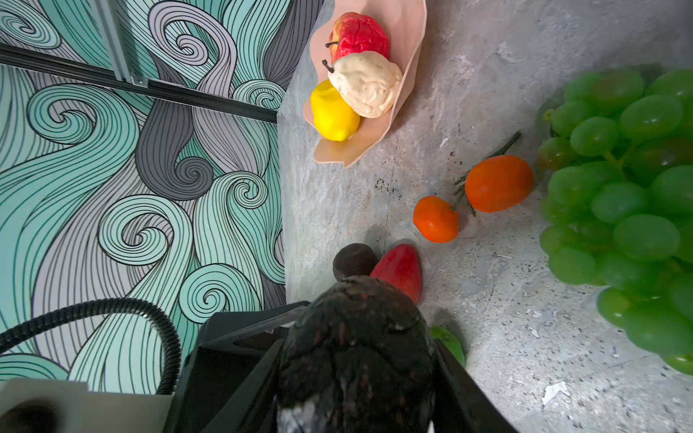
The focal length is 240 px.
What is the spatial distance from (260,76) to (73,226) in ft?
1.834

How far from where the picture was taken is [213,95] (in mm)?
747

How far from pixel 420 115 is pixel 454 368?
0.821 feet

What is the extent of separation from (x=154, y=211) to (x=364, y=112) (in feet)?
2.103

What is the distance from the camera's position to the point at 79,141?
580mm

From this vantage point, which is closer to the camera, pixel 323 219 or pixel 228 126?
pixel 323 219

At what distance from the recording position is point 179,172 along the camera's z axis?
0.673 meters

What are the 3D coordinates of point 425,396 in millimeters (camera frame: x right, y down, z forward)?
(19, 47, 67)

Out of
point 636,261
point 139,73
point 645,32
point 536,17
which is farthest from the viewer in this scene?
point 139,73

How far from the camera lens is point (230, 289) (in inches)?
26.33

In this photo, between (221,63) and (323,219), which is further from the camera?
(221,63)

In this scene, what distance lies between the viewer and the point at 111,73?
2.067 ft

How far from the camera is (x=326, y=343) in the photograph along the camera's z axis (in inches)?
2.66

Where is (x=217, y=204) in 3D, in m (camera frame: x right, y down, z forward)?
(-0.402, -0.023, 0.703)

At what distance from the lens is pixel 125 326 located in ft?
1.787

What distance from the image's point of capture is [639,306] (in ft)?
0.337

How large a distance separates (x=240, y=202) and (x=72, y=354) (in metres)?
0.449

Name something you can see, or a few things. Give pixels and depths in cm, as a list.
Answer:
- pale pear (365, 84): 25.3 cm
- red apple (360, 33): 28.2 cm
- strawberry (401, 268): 25.3 cm
- small dark fruit (352, 258): 30.1 cm
- lemon (332, 112): 30.9 cm
- bowl (412, 56): 20.1 cm
